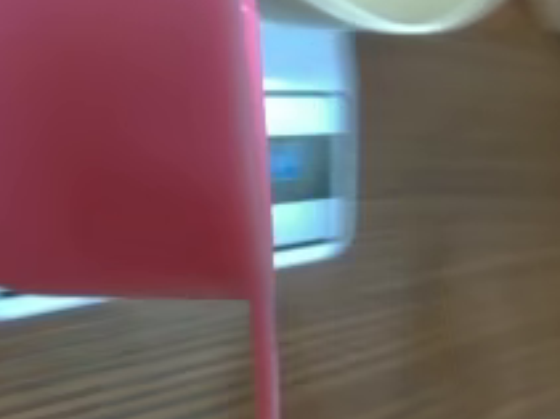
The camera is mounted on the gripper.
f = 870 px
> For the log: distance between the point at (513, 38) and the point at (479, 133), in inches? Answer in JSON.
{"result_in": 2.5}
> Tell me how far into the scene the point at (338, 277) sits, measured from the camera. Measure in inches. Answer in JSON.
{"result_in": 13.6}
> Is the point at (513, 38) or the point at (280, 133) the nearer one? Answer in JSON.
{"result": "point at (280, 133)"}
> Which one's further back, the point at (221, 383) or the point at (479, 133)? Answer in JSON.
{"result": "point at (479, 133)"}
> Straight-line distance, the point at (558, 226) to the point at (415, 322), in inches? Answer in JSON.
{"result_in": 5.4}
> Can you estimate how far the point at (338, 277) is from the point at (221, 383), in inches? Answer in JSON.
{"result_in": 2.8}
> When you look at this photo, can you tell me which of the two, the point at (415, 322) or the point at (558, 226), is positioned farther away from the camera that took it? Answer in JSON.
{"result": "point at (558, 226)"}
